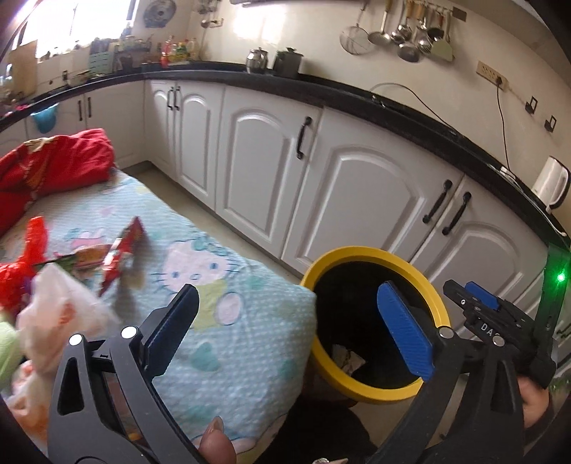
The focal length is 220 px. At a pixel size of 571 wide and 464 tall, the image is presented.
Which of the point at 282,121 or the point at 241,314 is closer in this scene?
the point at 241,314

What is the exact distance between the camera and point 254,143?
70.1cm

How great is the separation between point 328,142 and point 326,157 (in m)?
0.044

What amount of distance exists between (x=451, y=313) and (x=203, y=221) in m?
1.153

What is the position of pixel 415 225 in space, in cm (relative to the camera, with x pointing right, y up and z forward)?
(34.0, 0.5, 50.1)

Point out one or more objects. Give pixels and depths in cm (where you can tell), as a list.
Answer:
- pale blue cartoon-print sheet (221, 321): 18.5 cm
- crumpled red plastic bag (25, 261)
- blurred white plastic bag (61, 314)
- red quilt (54, 161)
- black countertop (357, 104): 44.0 cm
- red snack wrapper (121, 250): 19.0 cm

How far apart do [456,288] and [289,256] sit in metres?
0.691

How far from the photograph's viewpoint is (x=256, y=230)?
2.945 ft

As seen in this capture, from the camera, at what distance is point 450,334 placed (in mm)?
60

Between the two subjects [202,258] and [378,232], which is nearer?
[202,258]

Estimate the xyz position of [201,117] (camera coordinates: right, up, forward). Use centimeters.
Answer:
(-35.4, 46.6, 80.0)

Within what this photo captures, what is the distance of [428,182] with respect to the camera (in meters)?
0.436

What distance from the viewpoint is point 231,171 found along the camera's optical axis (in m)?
0.829

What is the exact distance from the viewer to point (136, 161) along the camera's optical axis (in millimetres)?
1240

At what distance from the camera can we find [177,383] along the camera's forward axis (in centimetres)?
12.9

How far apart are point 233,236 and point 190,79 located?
770 mm

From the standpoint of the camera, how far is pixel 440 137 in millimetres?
357

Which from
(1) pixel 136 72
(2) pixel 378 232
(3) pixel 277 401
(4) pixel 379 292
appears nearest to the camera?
(4) pixel 379 292
